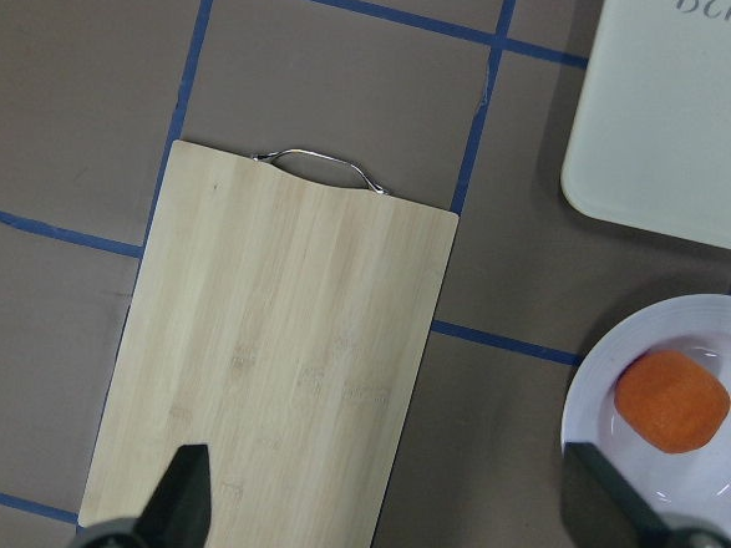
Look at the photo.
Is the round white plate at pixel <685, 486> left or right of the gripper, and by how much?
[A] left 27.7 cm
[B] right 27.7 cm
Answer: [B]
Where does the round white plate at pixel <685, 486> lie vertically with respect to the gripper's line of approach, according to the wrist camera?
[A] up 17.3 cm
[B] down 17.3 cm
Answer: [B]
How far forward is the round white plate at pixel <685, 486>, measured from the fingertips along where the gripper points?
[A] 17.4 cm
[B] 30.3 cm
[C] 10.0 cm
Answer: [B]
